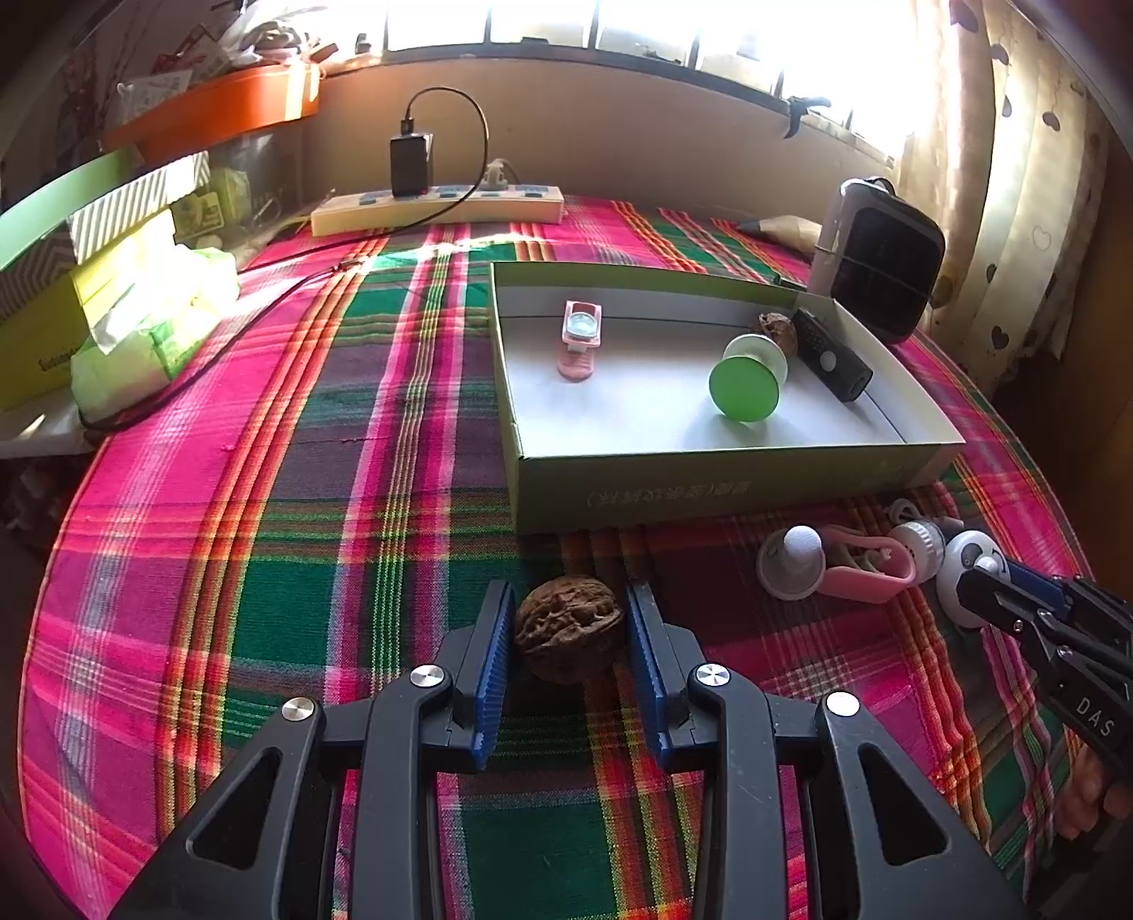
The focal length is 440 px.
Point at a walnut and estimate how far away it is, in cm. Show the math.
Position in the image: (568, 624)
Edge pixels: (521, 653), (617, 605)
Apparent size = √((617 − 521)² + (653 − 605)²) = 107 px
Real size ≈ 2.7 cm
Distance = focal length × real size / apparent size = 440 × 2.7 / 107 = 11.1 cm
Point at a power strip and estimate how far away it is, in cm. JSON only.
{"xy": [517, 202], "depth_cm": 34.7}
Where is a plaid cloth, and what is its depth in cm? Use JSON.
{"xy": [292, 531], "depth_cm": 13.3}
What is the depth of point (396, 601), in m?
0.124
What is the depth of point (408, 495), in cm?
15.0
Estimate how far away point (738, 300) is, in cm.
24.3
